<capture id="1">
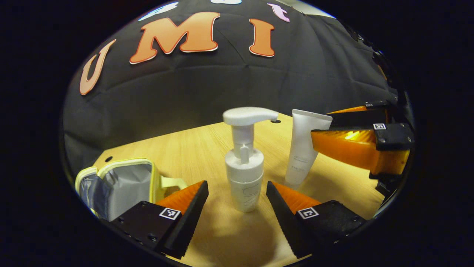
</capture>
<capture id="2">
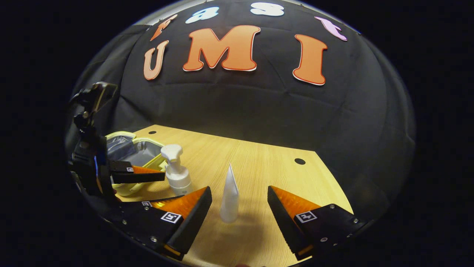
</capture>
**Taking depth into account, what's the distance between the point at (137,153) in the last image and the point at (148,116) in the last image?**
Just about 45.0 cm.

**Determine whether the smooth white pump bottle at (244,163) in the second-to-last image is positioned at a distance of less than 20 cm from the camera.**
Yes.

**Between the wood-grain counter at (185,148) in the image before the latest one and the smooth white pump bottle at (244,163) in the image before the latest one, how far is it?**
34.1 cm

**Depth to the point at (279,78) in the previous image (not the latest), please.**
Close to 58.4 cm.

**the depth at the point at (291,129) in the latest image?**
52.1 cm.

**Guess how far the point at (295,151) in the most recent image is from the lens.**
Roughly 53.8 cm.

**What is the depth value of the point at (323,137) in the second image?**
49.5 cm.

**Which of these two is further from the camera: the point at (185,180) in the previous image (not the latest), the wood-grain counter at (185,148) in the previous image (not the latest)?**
It would be the wood-grain counter at (185,148) in the previous image (not the latest).

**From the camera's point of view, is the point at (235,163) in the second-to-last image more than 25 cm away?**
No.

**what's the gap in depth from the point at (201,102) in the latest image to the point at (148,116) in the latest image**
Around 12.0 cm deeper.

